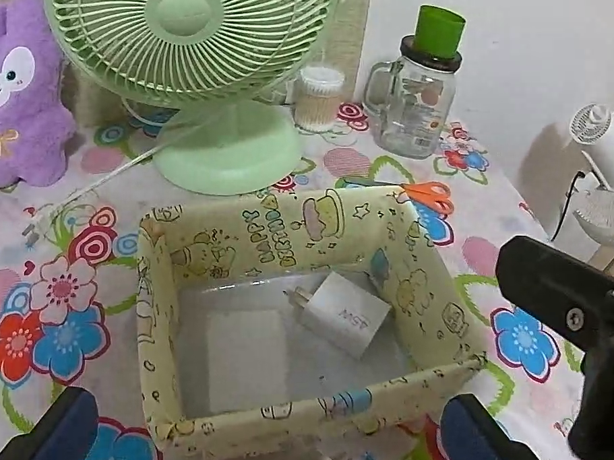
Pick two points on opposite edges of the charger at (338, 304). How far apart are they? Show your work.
Real size ≈ 4.8 cm
Endpoints: (319, 334), (353, 282)
Size in pixels = sqrt((353 - 319)^2 + (334 - 282)^2) = 62 px
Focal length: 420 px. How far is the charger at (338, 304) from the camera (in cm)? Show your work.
Depth = focal length * real size / size in pixels = 420 * 4.8 / 62 = 32.5 cm
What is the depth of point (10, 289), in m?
0.344
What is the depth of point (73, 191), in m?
0.425
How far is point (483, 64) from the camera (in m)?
0.543
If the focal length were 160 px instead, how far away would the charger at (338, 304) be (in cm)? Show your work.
Depth = focal length * real size / size in pixels = 160 * 4.8 / 62 = 12.4 cm
